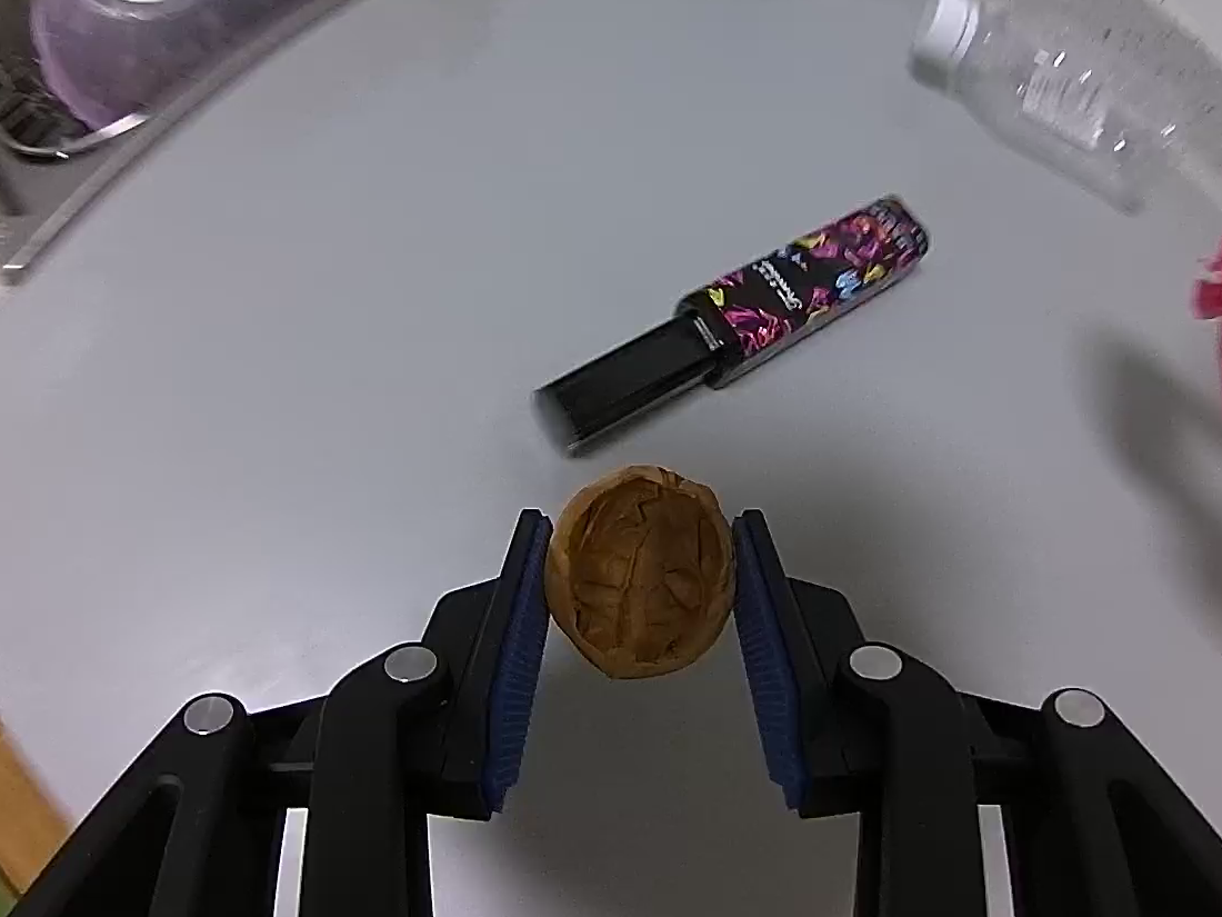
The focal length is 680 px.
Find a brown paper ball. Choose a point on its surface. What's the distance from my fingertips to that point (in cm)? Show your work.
Where the fingertips would meet: at (641, 546), depth: about 13.1 cm
Brown paper ball: at (637, 584), depth: about 11.5 cm
Forward = object depth - fingertip depth = 11.5 - 13.1 = -1.6 cm
Right of the fingertips: about -0.1 cm
Down from the fingertips: about 0.3 cm
Total distance = sqrt(forward^2 + right^2 + down^2) = sqrt((-1.6)^2 + (-0.1)^2 + 0.3^2) = 1.6 cm
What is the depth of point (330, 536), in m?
0.152
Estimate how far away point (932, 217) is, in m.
0.228
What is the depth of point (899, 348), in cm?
20.0
